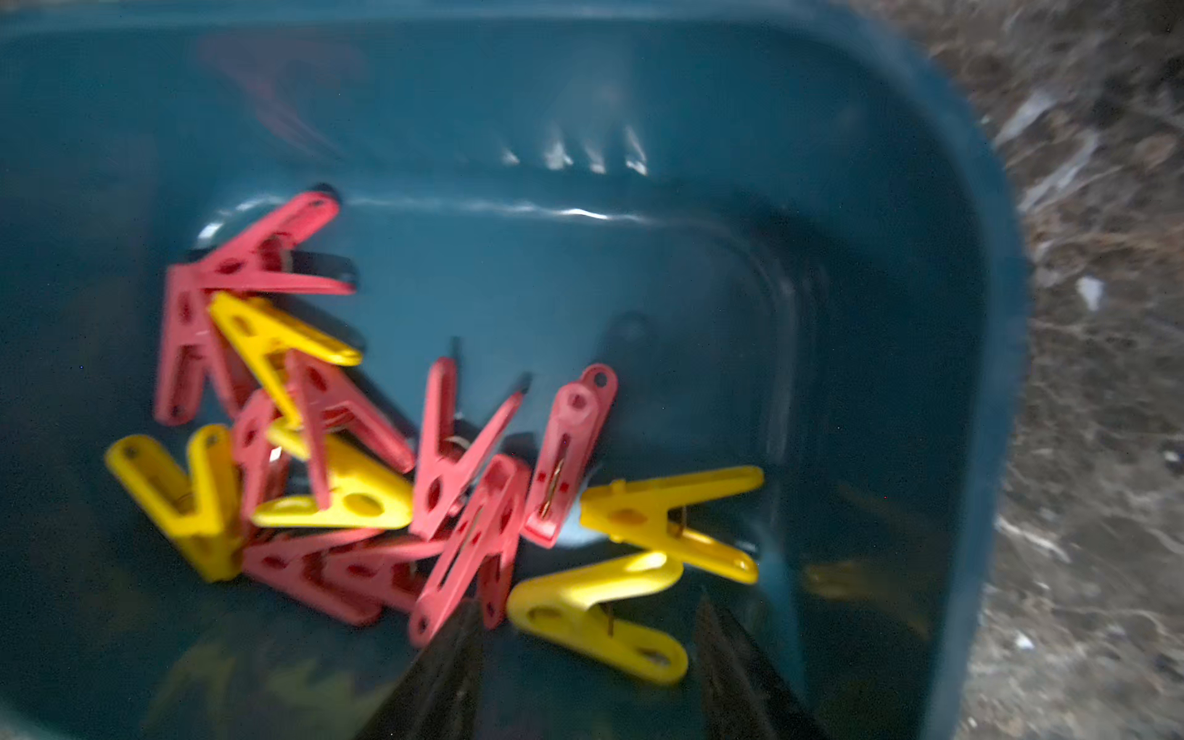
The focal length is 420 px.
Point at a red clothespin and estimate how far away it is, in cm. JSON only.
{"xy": [581, 404], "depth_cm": 11.4}
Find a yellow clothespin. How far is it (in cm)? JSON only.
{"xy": [552, 610], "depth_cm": 13.7}
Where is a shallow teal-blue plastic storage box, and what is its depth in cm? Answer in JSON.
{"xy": [692, 193], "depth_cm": 11.4}
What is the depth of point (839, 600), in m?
0.103
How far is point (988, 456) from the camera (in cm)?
6.3
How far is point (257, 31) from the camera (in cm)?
7.9
